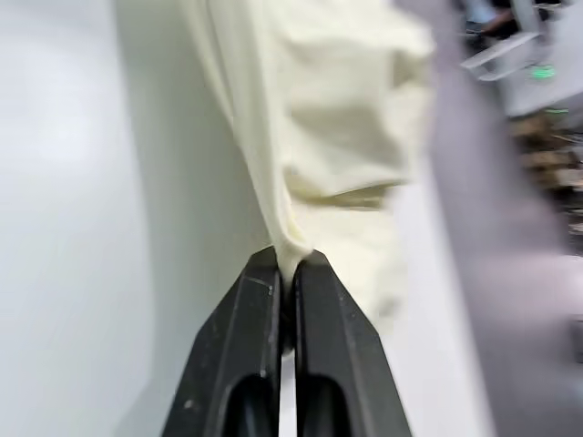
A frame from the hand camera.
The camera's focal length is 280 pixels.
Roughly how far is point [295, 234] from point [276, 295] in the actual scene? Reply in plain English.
Somewhere around 18 mm.
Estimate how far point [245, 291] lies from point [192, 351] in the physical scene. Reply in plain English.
Around 17 mm, point to point.
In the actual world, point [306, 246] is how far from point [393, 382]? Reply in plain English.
Somewhere around 36 mm.
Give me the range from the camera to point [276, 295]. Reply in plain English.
Roughly 66 mm.
